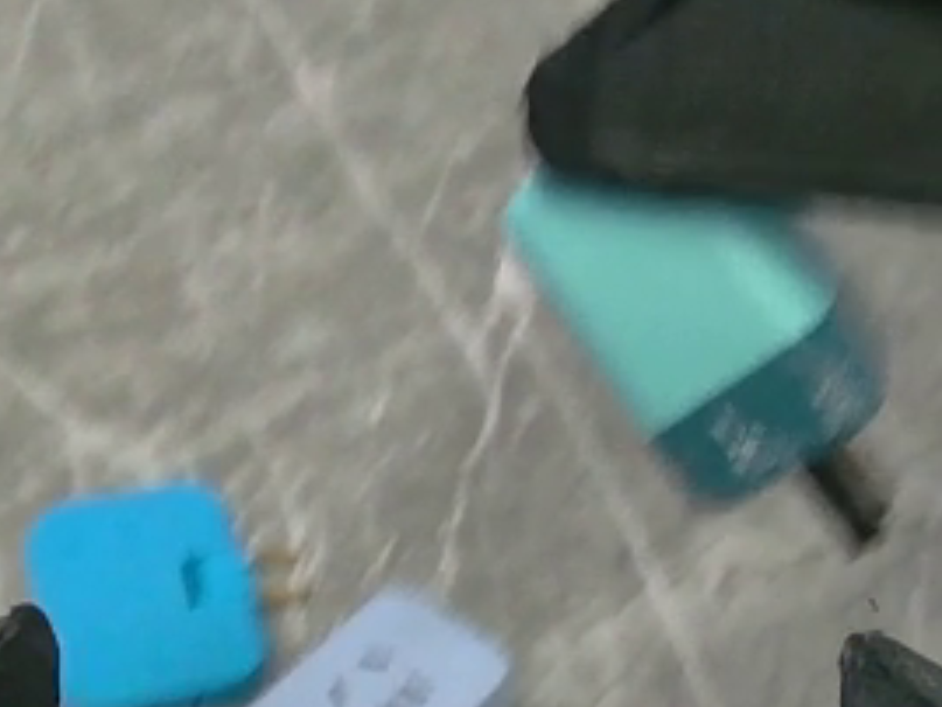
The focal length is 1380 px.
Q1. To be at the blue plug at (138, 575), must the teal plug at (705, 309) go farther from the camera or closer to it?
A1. farther

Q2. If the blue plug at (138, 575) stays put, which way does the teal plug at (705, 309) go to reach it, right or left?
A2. left

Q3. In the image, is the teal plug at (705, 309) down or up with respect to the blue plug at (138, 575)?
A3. up

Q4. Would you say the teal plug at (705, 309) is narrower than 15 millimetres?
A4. no

